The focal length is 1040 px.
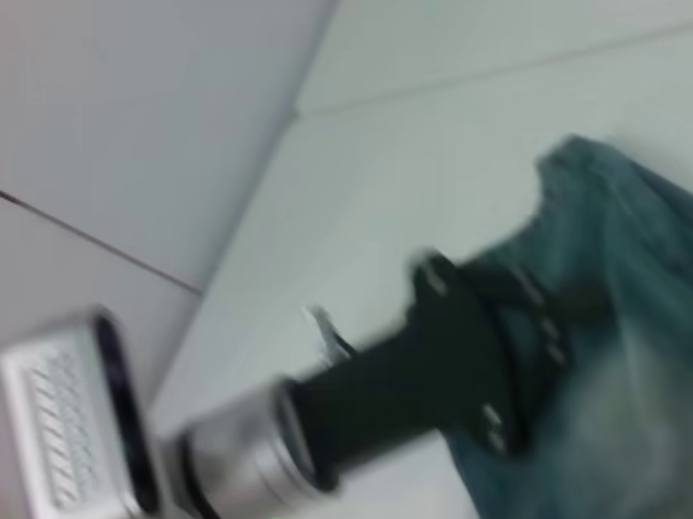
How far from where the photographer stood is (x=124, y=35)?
952 millimetres

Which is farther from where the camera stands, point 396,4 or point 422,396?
point 396,4

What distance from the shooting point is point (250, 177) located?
1028 millimetres

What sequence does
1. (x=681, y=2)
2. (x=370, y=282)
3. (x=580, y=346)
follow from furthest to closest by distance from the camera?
1. (x=370, y=282)
2. (x=681, y=2)
3. (x=580, y=346)

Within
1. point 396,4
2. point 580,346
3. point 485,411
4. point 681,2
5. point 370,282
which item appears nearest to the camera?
point 485,411

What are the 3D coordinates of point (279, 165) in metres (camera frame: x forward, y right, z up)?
(0.995, -0.063, 0.089)

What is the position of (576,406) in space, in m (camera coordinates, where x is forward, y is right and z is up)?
(0.501, 0.112, -0.072)

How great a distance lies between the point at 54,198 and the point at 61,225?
0.025 metres

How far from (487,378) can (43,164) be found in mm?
612

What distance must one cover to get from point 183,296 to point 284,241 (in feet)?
0.488

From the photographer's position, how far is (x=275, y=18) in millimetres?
1029

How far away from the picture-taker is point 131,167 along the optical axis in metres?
0.965

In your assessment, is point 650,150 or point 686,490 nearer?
point 686,490

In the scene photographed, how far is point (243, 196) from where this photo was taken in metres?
1.025

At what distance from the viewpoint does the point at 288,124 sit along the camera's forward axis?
1027 mm

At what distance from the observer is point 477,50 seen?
0.778 m

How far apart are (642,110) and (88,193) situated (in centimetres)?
53.7

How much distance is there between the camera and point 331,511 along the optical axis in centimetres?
65.8

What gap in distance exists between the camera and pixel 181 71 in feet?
3.225

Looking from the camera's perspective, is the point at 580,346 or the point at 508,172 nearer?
the point at 580,346

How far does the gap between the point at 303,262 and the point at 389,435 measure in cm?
43.6

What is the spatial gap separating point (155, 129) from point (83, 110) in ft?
0.219

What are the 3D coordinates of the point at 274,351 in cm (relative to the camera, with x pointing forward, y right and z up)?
(82.4, -5.6, -7.2)
